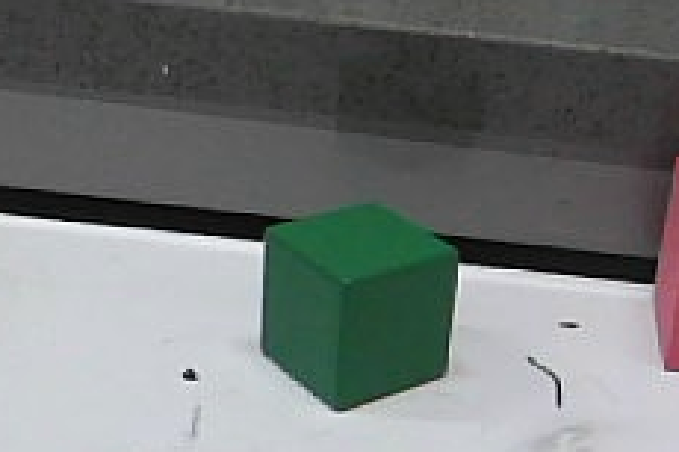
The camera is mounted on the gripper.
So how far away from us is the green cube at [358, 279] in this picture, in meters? 0.460m
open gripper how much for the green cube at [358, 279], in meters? 0.064m
